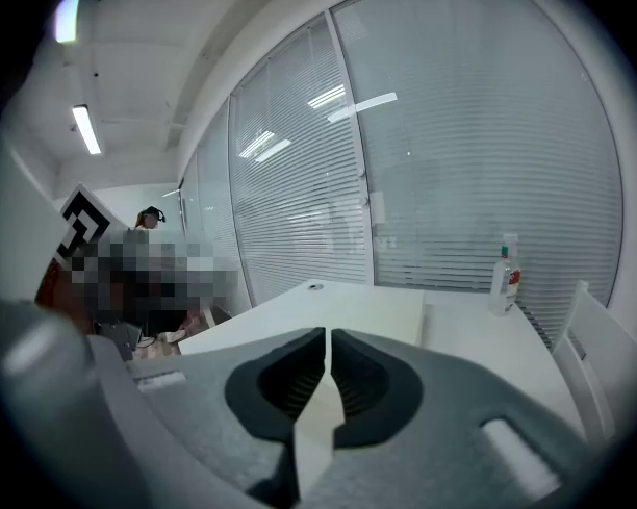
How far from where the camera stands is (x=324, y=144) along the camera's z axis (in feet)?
1.997

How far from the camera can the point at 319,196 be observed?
27.02 inches

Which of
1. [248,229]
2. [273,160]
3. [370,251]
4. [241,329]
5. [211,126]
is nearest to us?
[241,329]

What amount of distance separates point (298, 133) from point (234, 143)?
73.7 cm

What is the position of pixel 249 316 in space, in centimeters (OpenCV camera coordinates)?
(-22.7, 20.5, 47.4)

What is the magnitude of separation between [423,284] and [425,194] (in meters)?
0.317

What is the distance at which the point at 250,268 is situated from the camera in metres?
1.207

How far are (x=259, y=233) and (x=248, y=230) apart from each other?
0.155 meters

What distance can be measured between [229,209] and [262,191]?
524mm

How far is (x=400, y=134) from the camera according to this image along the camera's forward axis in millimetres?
429

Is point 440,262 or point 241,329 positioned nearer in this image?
point 241,329

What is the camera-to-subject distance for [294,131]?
68.6 cm

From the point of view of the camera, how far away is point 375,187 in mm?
530

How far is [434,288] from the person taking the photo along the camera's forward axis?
0.477m

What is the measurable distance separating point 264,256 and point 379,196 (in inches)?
31.94

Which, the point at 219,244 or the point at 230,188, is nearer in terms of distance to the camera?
the point at 230,188

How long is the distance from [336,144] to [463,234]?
1.932 ft

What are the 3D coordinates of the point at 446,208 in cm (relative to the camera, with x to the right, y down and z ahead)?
(40.8, -14.6, 40.7)

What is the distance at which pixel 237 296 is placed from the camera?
1534 mm

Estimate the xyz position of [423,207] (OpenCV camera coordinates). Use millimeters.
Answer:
(347, -155, 451)

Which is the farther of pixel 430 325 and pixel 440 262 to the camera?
pixel 440 262

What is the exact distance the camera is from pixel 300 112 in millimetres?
639

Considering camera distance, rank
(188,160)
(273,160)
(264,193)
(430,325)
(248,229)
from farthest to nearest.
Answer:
(188,160)
(248,229)
(264,193)
(273,160)
(430,325)
